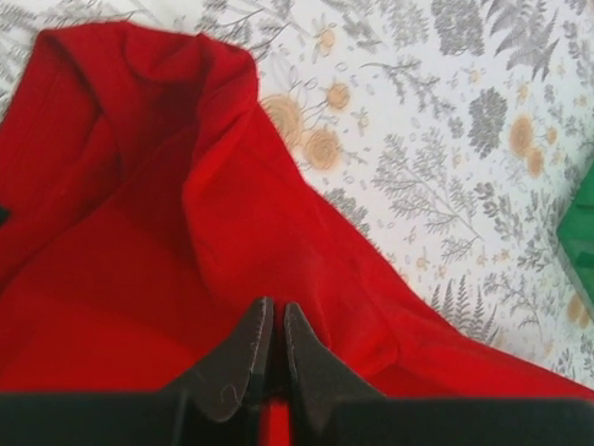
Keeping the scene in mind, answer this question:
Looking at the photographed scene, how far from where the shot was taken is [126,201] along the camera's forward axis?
25.6cm

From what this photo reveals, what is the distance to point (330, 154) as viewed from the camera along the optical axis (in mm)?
345

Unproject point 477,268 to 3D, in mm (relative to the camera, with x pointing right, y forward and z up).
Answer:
(175, 471, -45)

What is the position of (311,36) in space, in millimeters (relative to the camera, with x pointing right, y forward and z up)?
(9, 324, 123)

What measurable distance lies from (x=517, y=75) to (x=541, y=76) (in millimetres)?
43

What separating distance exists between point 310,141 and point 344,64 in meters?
0.061

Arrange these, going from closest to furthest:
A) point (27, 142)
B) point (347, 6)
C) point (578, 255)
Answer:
point (27, 142) < point (347, 6) < point (578, 255)

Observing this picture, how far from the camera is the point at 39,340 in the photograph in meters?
0.228

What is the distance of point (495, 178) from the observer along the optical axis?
46.8 centimetres

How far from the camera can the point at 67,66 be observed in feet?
0.771

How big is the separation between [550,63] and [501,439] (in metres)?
0.553

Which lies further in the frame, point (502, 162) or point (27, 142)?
point (502, 162)

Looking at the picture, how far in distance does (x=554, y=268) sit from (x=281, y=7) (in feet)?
1.446

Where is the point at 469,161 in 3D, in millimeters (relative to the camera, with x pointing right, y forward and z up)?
(155, 441, 55)

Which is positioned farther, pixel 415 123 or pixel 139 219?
pixel 415 123

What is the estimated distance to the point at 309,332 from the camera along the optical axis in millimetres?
113

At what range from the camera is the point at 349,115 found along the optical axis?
35.2cm

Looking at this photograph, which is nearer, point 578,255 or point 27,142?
point 27,142

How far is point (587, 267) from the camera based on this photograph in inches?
22.18

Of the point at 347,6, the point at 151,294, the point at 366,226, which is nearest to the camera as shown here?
the point at 151,294

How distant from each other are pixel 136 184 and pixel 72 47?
7.2 centimetres

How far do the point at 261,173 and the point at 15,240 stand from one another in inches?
5.15

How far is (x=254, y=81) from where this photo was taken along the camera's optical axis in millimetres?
263
